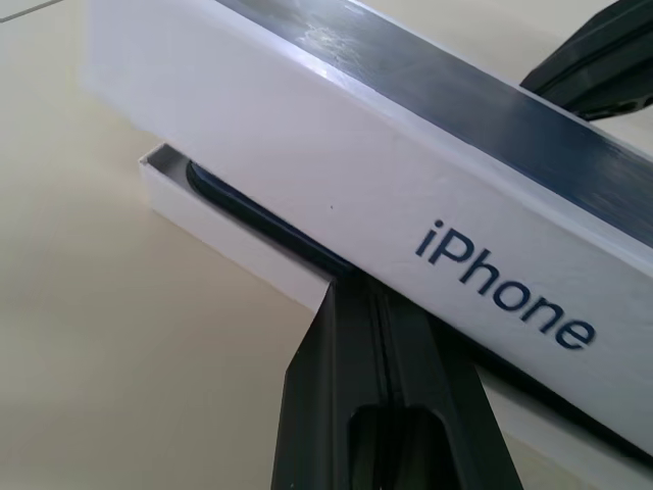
What's the as-the-crow-flies distance from point column 576, row 62 to the phone near column 247, row 210?
Answer: 12.7 cm
Need depth of the phone near column 247, row 210 from the camera.
Answer: It's about 9.4 cm away.
Is point column 576, row 62 or is point column 272, row 129 the farther one from the camera?
Answer: My answer is point column 576, row 62.
Given 20 cm, is point column 586, row 109 nearer the camera than that?
Answer: yes
Report the depth value at point column 332, row 222.
Answer: That's 7.2 cm.
